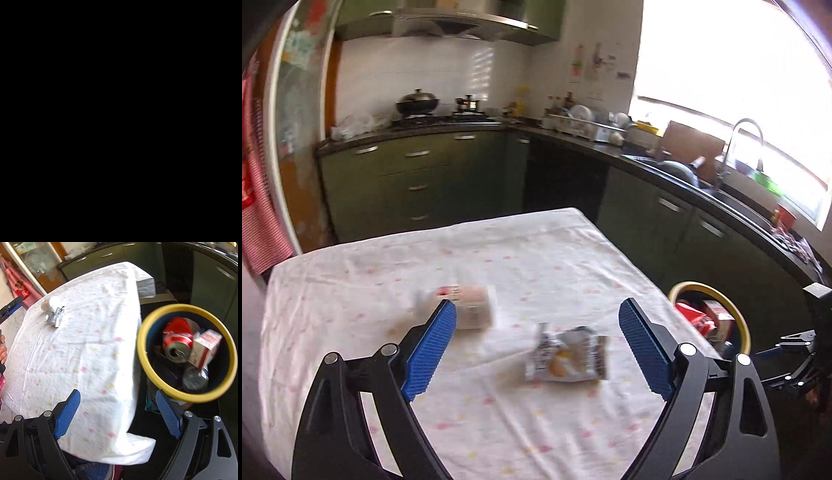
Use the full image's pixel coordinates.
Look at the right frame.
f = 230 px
please estimate depth for the silver snack wrapper at pixel (x=566, y=357)
Report lengths in inches.
I'd say 7.8 inches.
Report the point-to-point distance between the silver snack wrapper at pixel (x=566, y=357) and the wok at pixel (x=417, y=104). Report lengths in inches.
Looks like 61.6 inches.
Depth estimate for the white-clothed table at pixel (x=537, y=255), please. Report lengths in inches.
I'd estimate 14.4 inches.
Is pixel (x=700, y=237) further away from the camera than pixel (x=467, y=135)? (Y/N)
N
